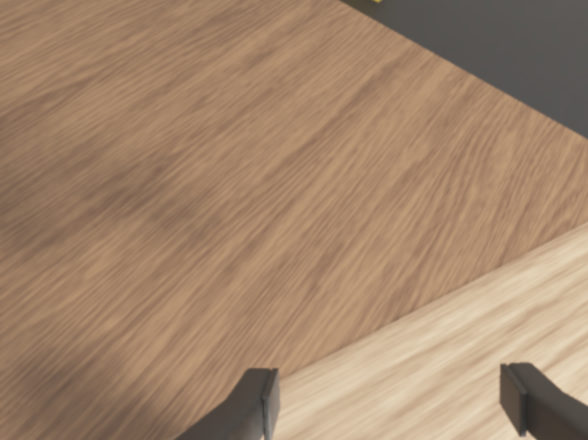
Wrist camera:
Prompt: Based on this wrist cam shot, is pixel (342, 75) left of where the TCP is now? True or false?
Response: true

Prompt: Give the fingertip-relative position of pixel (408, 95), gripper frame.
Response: 3.1 centimetres to the right, 11.1 centimetres up and 22.5 centimetres forward, gripper frame.

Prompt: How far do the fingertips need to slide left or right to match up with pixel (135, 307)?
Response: Best guess: 11.4 centimetres to the left.

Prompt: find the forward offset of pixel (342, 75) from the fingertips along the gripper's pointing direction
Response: Approx. 22.4 centimetres.

